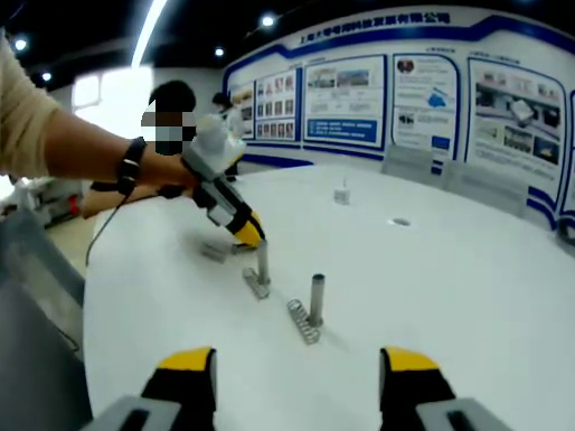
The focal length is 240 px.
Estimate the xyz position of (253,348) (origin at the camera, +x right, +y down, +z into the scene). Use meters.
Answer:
(-0.032, 0.119, 0.186)

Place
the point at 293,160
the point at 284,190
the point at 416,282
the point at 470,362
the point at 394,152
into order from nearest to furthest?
the point at 470,362
the point at 416,282
the point at 284,190
the point at 394,152
the point at 293,160

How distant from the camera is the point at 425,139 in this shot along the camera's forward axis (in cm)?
181.4

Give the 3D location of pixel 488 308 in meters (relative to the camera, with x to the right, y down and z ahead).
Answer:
(0.262, 0.113, 0.205)

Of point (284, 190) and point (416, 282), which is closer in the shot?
point (416, 282)

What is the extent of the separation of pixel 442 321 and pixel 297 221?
0.335m

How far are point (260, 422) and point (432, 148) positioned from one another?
7.443ft

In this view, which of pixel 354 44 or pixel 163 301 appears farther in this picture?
pixel 354 44

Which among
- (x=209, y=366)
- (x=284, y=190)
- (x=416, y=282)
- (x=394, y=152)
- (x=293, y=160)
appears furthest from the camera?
(x=293, y=160)

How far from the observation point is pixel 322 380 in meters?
0.154

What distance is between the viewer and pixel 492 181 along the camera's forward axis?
0.712m

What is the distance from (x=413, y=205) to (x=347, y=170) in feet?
1.767

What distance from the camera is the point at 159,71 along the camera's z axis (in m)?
3.477

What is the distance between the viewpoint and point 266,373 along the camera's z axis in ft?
0.528

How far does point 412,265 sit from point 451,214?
0.378 metres

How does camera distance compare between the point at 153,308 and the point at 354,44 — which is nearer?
the point at 153,308

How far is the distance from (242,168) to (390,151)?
3045mm

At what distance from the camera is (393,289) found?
26.4cm

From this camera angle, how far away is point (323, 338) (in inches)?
7.77

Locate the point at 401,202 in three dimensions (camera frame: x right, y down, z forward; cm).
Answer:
(33.3, -4.6, 63.7)

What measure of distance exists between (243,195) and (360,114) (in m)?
2.118

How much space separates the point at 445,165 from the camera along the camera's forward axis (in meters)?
0.871

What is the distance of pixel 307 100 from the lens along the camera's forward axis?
2.798 m
